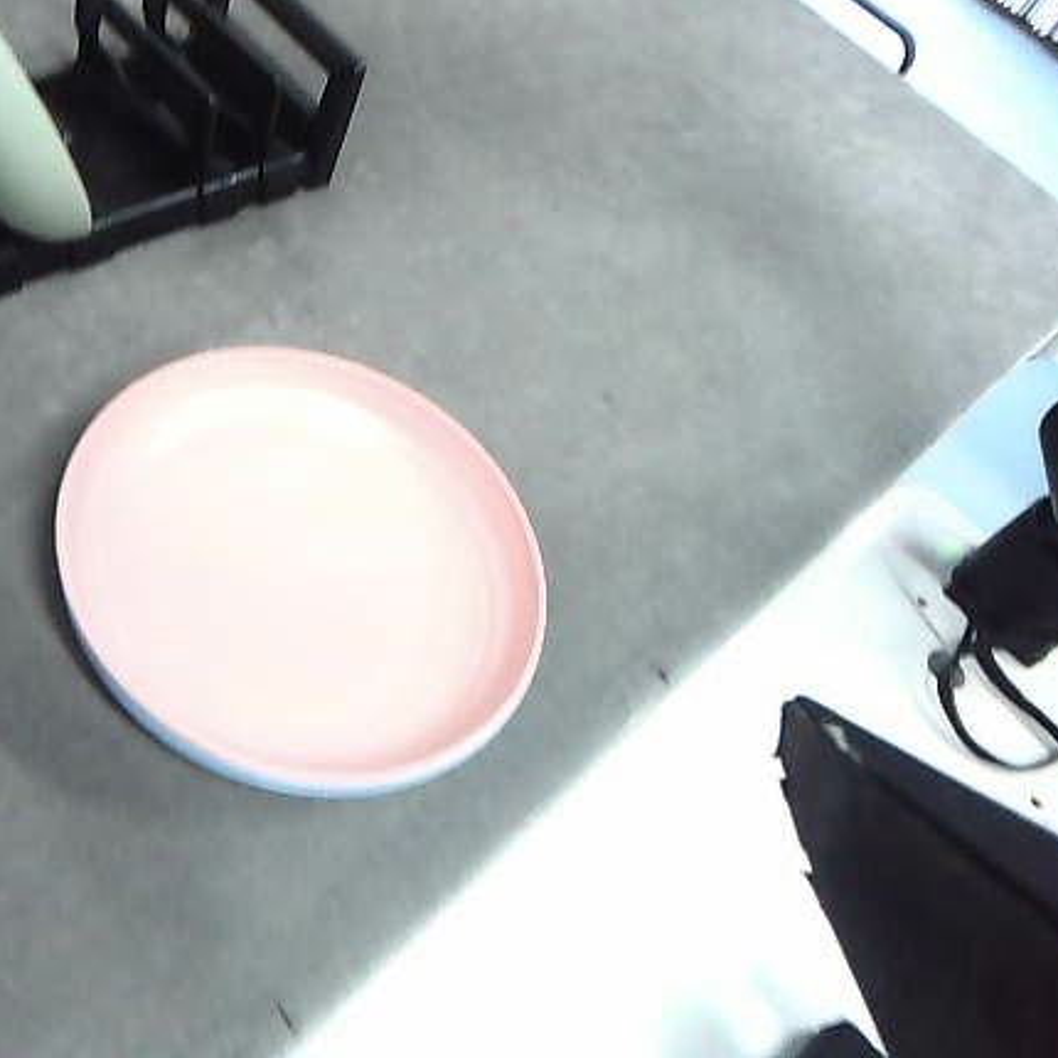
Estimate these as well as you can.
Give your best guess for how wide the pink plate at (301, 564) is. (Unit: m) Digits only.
0.202
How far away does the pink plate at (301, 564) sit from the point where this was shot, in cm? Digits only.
47.4
